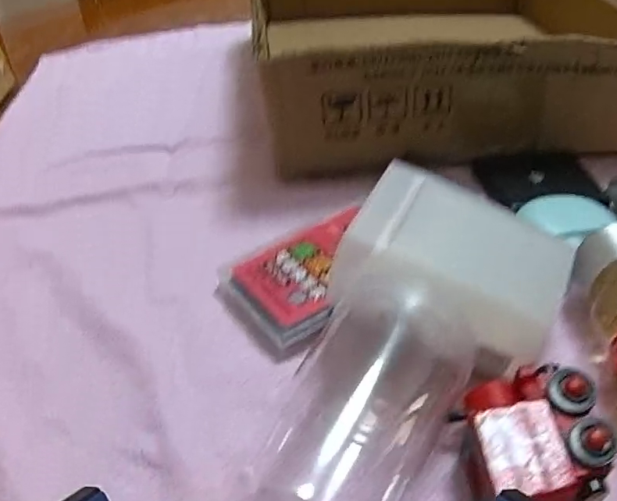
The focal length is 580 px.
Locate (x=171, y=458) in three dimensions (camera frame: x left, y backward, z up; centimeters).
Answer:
(5.1, -19.9, -7.5)

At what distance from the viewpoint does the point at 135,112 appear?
403mm

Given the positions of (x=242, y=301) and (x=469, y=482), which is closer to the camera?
(x=469, y=482)

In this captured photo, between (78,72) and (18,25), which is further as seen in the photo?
(18,25)

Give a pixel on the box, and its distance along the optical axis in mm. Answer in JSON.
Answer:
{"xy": [465, 90], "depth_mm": 293}

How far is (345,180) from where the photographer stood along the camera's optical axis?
0.319 meters

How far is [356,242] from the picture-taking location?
207 millimetres

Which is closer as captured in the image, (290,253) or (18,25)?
(290,253)

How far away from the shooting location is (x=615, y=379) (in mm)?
212

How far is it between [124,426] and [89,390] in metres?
0.026

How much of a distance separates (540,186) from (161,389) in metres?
0.219

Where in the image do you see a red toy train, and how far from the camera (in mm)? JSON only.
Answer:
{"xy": [536, 449], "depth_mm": 165}

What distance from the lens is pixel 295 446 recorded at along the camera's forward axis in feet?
0.653

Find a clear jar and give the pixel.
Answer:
[356, 433]

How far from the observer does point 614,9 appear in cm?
35.0

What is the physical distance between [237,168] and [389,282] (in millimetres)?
160

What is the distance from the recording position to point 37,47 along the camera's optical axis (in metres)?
0.566

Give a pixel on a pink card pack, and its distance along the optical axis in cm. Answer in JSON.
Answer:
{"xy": [286, 293], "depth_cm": 24.6}

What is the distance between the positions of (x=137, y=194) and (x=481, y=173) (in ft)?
0.634

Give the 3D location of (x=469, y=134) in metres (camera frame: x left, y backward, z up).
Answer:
(-0.089, -0.313, 0.067)

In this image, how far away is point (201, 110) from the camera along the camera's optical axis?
1.293ft
